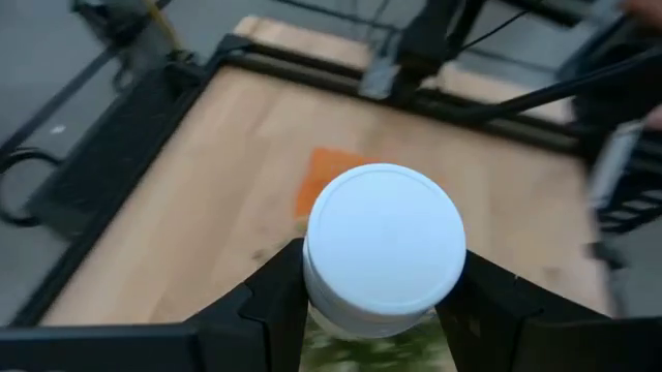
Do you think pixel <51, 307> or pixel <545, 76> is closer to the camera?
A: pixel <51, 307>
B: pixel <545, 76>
A

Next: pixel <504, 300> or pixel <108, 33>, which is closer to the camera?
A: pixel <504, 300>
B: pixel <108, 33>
A

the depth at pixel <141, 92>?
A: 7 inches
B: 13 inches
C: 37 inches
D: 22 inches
C

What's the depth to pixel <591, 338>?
2 inches.

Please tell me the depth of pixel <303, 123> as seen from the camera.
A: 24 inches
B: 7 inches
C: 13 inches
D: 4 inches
A

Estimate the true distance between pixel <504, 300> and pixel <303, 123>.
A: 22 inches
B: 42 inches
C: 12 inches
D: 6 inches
A

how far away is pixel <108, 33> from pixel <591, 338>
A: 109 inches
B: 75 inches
B

